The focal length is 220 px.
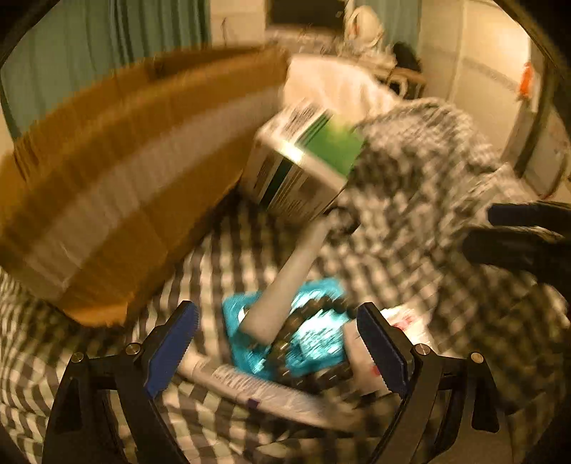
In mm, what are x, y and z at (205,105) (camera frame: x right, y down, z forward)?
(-49, -84, 115)

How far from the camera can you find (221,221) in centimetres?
21.4

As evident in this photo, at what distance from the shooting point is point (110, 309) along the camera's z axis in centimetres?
10.7

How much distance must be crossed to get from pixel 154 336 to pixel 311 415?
0.101 meters

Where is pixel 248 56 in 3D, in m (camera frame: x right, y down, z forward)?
(-0.025, -0.138, 0.125)

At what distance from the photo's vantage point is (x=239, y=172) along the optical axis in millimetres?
193

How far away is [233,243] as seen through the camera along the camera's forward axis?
0.202 m

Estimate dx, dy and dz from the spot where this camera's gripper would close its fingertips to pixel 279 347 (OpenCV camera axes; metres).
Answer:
(-0.001, 0.040, 0.006)

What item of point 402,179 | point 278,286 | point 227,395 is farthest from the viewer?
point 402,179

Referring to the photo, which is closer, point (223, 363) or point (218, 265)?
point (223, 363)

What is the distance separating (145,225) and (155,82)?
0.907 ft

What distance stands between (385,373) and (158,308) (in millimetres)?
167

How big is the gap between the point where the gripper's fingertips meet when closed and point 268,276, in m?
0.060

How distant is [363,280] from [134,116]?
0.674 ft

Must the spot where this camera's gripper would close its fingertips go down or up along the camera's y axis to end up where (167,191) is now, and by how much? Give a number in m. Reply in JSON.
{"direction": "up", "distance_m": 0.064}

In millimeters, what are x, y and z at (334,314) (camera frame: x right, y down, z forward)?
(41, 60, 159)

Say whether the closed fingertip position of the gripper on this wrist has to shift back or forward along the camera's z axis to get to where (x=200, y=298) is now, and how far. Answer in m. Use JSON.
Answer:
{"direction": "forward", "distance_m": 0.035}

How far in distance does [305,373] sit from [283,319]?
44mm

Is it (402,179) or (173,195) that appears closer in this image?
(173,195)

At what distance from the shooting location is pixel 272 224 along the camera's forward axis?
0.221 m

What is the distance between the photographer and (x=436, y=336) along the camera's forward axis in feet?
0.465

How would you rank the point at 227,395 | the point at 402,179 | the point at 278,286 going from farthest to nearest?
1. the point at 402,179
2. the point at 278,286
3. the point at 227,395

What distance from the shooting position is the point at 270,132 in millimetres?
158

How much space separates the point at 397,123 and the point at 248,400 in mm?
410

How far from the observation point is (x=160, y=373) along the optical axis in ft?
0.208

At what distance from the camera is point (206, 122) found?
0.125 m

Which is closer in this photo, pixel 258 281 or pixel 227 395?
pixel 227 395
